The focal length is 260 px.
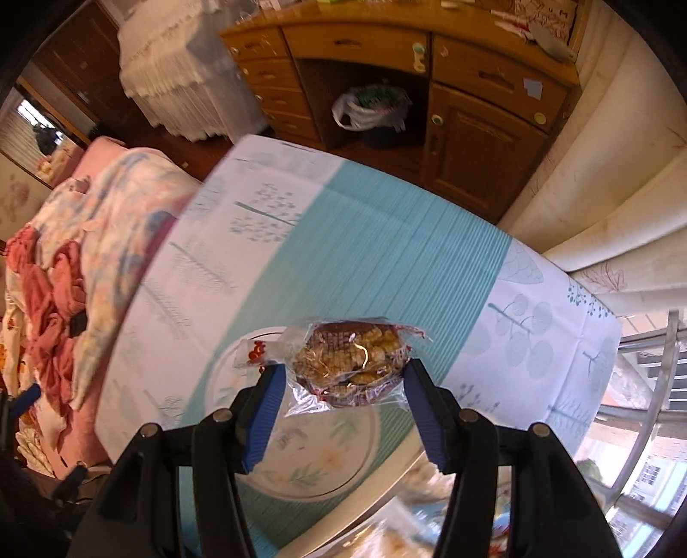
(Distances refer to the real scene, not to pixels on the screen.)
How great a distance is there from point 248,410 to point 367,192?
0.912 feet

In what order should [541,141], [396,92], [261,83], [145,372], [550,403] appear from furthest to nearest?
[396,92], [261,83], [541,141], [145,372], [550,403]

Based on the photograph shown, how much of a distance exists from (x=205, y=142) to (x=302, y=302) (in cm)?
164.2

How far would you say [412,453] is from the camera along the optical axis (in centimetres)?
15.7

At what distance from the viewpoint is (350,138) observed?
1.116 metres

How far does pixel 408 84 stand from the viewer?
2.681ft

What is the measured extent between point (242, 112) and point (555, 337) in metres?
1.435

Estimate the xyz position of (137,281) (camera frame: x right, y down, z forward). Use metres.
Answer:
(-0.525, -0.037, 0.515)

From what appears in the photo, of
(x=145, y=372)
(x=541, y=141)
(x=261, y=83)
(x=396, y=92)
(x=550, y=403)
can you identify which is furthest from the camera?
(x=396, y=92)

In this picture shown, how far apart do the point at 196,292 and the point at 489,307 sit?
0.350 metres

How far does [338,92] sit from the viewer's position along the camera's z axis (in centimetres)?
87.1

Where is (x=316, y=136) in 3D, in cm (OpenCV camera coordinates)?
(-12.2, -71.1, 101.1)

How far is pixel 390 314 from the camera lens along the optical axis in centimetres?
25.8

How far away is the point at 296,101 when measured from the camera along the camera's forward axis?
83.0 centimetres

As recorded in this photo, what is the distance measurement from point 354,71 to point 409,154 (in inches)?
18.23

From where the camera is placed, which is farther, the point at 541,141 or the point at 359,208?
the point at 541,141

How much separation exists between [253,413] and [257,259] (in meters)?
0.252

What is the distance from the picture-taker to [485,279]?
0.813 feet

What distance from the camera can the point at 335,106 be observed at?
893mm

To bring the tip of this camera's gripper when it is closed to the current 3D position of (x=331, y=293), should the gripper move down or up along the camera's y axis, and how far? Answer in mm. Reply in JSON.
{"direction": "up", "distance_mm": 39}

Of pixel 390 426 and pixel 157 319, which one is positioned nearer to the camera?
pixel 390 426

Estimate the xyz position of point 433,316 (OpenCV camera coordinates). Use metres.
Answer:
(0.089, 0.021, 0.250)

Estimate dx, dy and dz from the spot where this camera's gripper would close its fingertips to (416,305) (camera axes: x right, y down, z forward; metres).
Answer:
(0.071, -0.026, 0.126)

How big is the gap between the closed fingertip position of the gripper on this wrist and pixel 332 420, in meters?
0.146

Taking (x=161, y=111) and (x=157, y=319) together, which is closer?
(x=157, y=319)

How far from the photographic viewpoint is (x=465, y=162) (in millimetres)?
679

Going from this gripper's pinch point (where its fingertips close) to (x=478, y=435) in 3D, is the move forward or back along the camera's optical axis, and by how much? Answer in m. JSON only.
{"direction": "back", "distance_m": 0.069}
